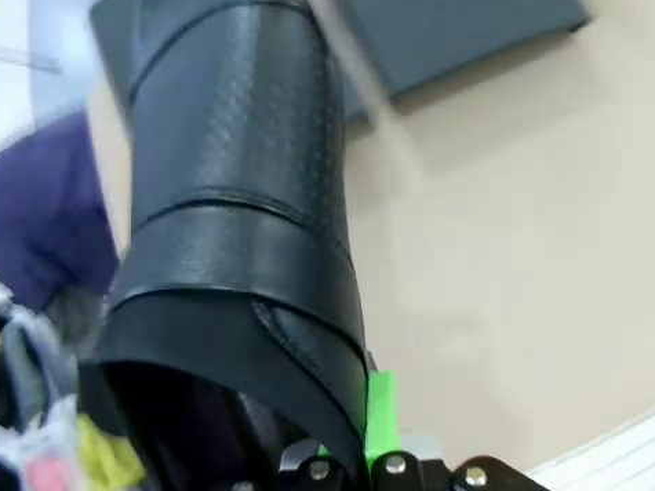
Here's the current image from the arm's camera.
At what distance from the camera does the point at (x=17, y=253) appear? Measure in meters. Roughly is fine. about 0.89 m
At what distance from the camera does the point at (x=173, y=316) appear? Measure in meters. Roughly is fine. about 0.10 m
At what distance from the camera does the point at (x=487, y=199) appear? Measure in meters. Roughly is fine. about 0.44 m
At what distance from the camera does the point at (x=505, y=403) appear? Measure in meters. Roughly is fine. about 0.40 m
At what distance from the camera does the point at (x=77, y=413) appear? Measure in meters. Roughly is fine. about 1.37 m
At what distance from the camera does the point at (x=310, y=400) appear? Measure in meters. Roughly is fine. about 0.10 m
